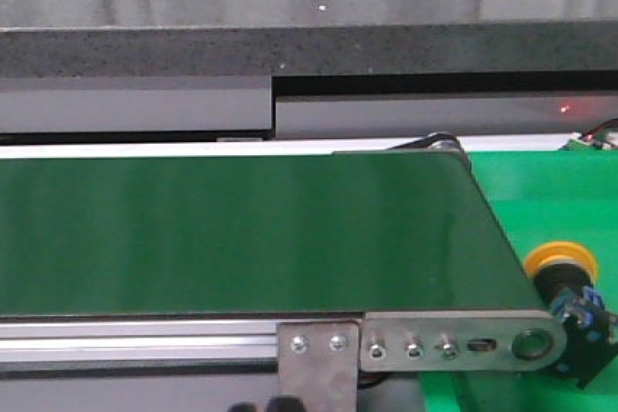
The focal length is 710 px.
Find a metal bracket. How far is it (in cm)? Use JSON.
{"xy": [322, 373], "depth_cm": 29.8}
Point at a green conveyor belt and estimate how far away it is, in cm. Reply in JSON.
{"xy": [132, 235], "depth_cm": 34.2}
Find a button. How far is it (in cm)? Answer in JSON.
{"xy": [572, 303], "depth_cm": 33.1}
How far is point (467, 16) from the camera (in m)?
0.556
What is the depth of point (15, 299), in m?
0.299
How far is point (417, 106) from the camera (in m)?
0.596
